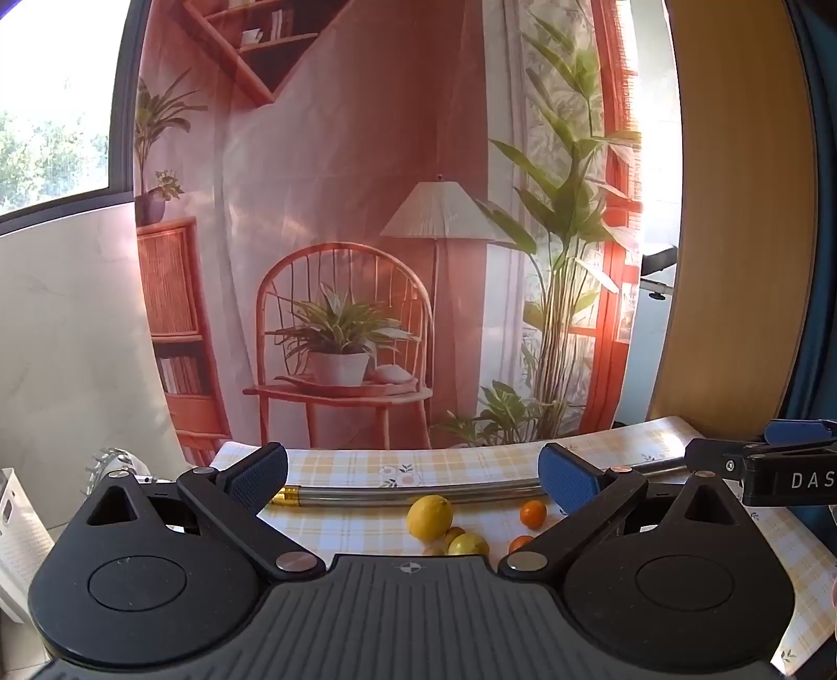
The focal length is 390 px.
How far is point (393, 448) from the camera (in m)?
0.982
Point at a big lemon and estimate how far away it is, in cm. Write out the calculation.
Pixel: (431, 513)
Endpoints: (410, 506), (448, 528)
Size in the image = sqrt((448 - 410)^2 + (528 - 506)^2) = 44 px
Actual size ≈ 5.2 cm
Distance = focal length * actual size / size in the image = 390 * 5.2 / 44 = 46.1 cm
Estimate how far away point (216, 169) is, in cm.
73.2
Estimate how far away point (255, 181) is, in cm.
74.8
